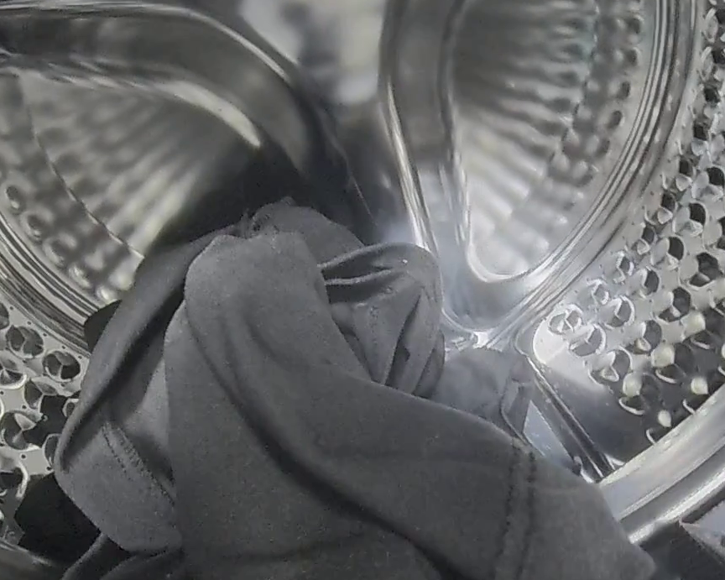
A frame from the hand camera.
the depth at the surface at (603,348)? 10.1 in
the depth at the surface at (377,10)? 8.2 in
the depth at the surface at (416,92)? 9.1 in
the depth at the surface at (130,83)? 8.9 in
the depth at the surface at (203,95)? 9.0 in
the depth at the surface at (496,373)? 8.2 in
